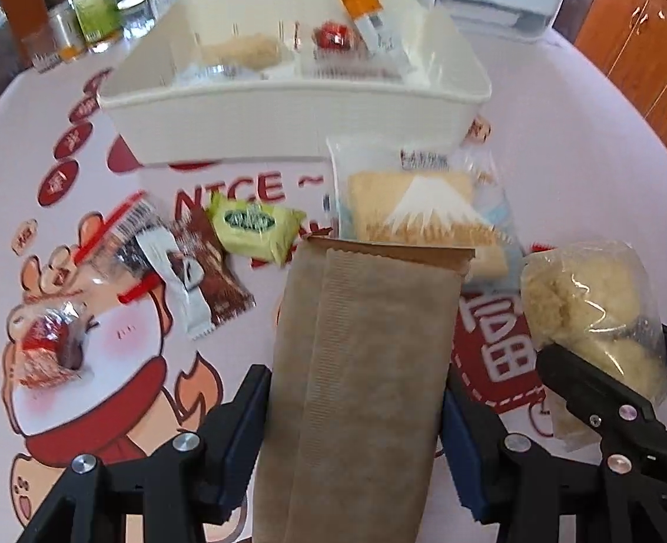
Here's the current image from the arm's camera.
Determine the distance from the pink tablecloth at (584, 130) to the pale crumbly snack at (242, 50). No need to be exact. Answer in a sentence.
I'd say 436 millimeters.
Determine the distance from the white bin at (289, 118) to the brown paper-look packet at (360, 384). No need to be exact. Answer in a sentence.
I'd say 216 millimeters.
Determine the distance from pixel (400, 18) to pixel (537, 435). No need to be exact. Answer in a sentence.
I'd say 465 millimeters.
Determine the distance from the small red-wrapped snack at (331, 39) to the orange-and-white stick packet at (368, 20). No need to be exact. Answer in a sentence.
I'd say 51 millimeters.
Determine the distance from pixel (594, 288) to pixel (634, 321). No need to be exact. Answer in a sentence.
I'd say 25 millimeters.
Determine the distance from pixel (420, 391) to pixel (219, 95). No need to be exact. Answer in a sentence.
I'd say 232 millimeters.
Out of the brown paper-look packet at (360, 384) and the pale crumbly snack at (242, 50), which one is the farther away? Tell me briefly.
Farther: the pale crumbly snack
